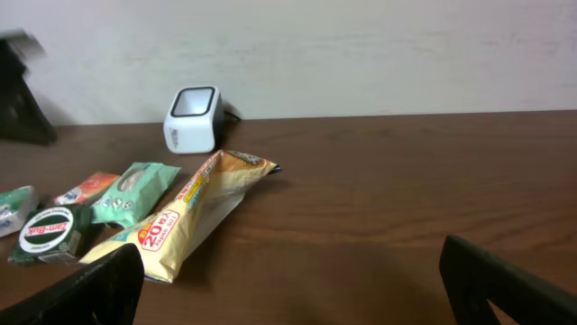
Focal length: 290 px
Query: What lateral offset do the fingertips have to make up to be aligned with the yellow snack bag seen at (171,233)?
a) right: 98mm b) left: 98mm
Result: b
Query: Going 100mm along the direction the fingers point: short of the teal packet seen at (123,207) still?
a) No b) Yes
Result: b
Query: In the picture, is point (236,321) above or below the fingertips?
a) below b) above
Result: a
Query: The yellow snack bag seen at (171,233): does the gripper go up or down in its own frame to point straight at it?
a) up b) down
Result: b
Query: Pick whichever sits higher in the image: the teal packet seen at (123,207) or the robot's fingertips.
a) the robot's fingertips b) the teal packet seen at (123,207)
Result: b
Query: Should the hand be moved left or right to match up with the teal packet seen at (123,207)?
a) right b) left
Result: b
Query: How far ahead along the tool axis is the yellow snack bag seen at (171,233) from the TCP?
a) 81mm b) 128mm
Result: b
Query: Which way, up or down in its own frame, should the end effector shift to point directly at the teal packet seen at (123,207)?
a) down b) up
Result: a
